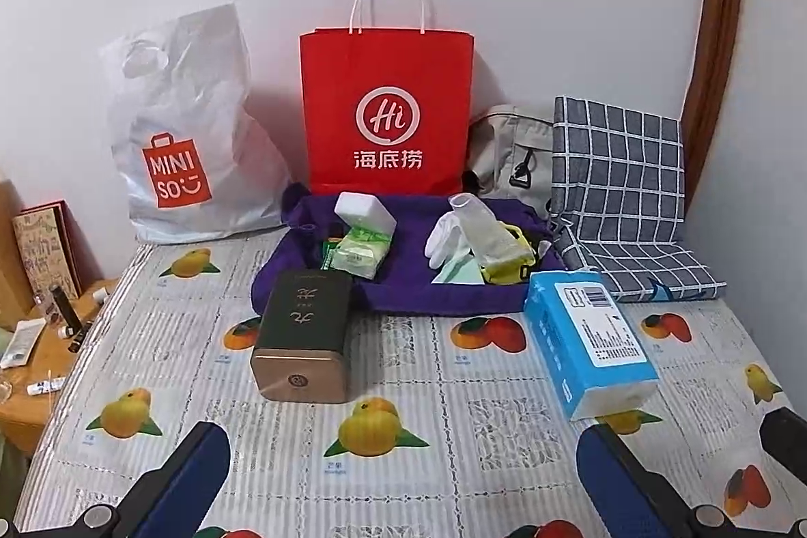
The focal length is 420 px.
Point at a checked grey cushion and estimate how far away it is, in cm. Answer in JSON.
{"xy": [623, 194], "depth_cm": 56.0}
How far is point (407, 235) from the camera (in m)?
0.581
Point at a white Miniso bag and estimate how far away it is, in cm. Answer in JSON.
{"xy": [186, 132], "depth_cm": 42.1}
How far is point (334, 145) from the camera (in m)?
0.551
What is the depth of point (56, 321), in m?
0.645
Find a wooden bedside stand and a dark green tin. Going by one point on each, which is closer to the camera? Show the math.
Wooden bedside stand: pixel (49, 351), depth ~ 59.4 cm
Dark green tin: pixel (305, 334), depth ~ 35.5 cm
Comparison: 35.5 < 59.4
Closer: dark green tin
